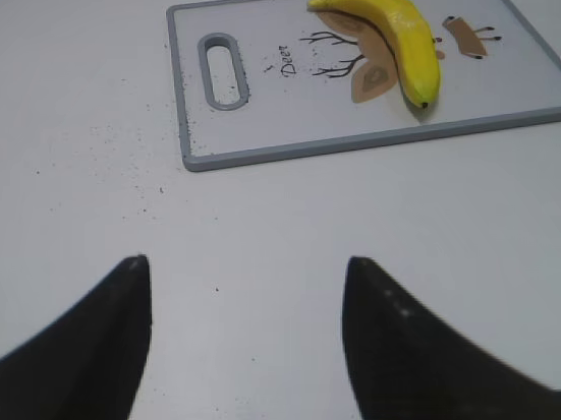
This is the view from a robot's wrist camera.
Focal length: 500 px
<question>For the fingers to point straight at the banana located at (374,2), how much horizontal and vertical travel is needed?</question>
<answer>right by 12.8 cm / up by 4.7 cm</answer>
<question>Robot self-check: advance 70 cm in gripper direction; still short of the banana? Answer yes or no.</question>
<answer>no</answer>
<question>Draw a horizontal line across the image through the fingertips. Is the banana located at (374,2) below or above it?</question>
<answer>above</answer>
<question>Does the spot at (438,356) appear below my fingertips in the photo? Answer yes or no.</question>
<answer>yes</answer>
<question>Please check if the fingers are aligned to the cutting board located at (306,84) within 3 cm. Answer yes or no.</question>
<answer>no</answer>
